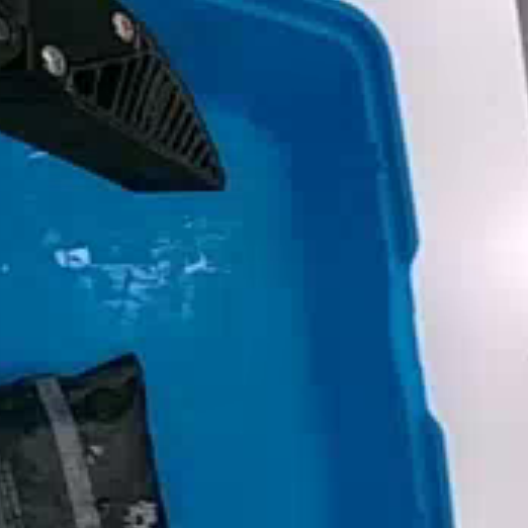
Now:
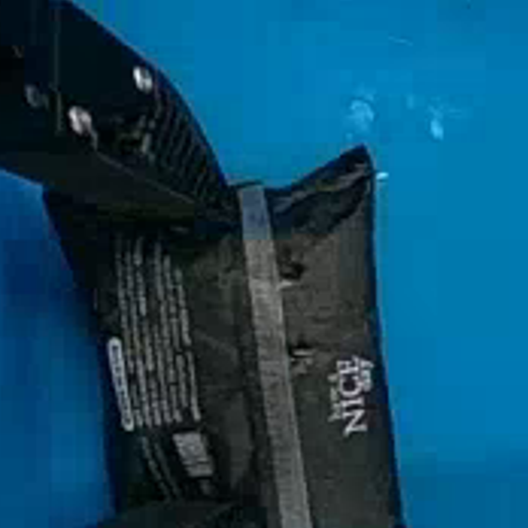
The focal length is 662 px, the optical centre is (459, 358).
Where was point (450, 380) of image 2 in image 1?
[208, 504]
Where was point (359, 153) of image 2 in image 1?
[129, 358]
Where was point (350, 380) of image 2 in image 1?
[140, 519]
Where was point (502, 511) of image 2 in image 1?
out of view
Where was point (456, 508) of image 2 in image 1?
out of view
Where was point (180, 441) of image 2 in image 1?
out of view
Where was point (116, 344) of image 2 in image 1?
out of view
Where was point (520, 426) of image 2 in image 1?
out of view
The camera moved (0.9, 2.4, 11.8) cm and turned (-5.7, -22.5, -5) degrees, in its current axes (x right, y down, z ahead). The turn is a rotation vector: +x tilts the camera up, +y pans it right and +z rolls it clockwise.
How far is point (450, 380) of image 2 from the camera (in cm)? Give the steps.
In image 1: (208, 504)
Lens distortion: small
Without the rotation = (208, 504) rotated by (5.7, 22.5, 5) degrees = (473, 419)
Shift in y = 419 - 380 = 39 px
Pixels from centre = 419 - 358 = 61 px
Depth = (focal length * move down - pixels from centre * move ahead) / shift = (662 * 2.4 - 61 * 11.8) / 39 = (1588.8 - 719.8) / 39 = 869 / 39 = 22.3 cm
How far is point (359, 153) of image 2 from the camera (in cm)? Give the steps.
In image 1: (129, 358)
Lens distortion: small
Without the rotation = (129, 358) rotated by (5.7, 22.5, 5) degrees = (415, 279)
Shift in y = 279 - 153 = 126 px
Pixels from centre = 279 - 358 = -79 px
Depth = (focal length * move down - pixels from centre * move ahead) / shift = (662 * 2.4 - (-79) * 11.8) / 126 = (1588.8 - (-932.2)) / 126 = 2521 / 126 = 20.0 cm
